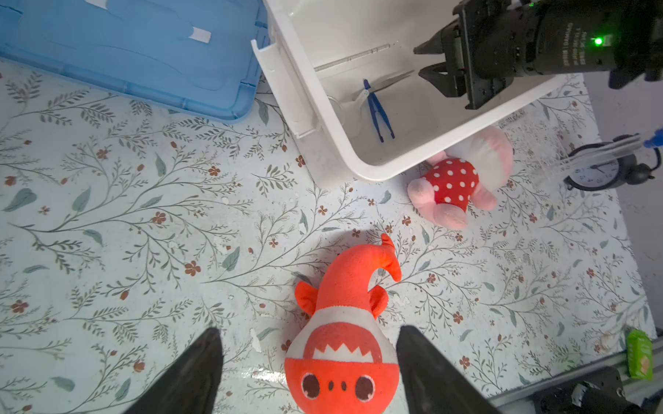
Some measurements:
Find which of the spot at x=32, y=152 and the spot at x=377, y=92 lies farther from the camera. The spot at x=377, y=92.
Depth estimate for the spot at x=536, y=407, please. 44.3 cm.
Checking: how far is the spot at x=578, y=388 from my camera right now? 46.6 cm.
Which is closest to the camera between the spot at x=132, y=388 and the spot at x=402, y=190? The spot at x=132, y=388.
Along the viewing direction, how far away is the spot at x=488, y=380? 42.7 cm.
